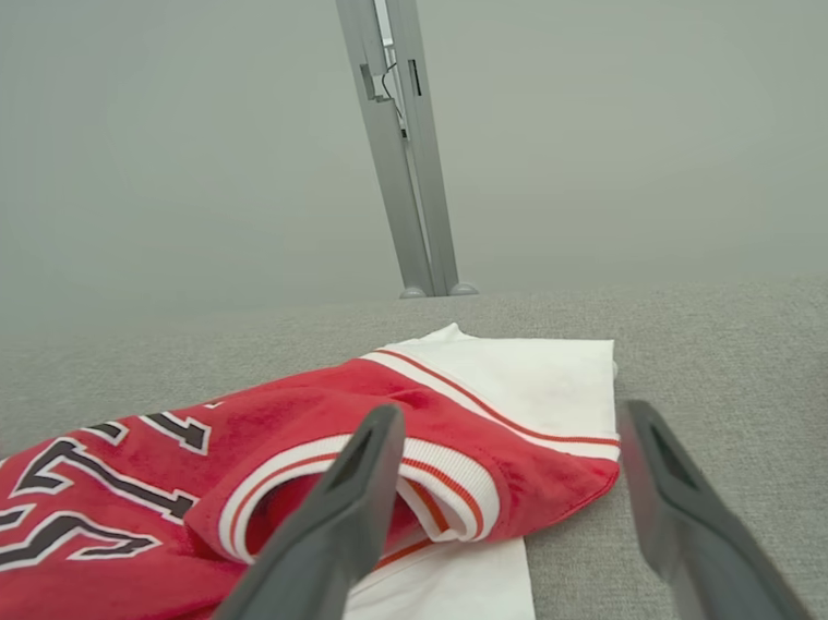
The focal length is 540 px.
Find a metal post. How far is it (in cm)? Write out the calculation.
Position in the image: (393, 154)
Endpoints: (370, 146), (435, 133)
Size in the image = sqrt((435 - 370)**2 + (146 - 133)**2) = 66 px
Actual size ~ 7.8 cm
Depth = focal length * actual size / size in the image = 540 * 7.8 / 66 = 63.8 cm
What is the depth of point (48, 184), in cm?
68.2
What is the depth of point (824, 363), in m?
0.28
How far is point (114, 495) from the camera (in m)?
0.20
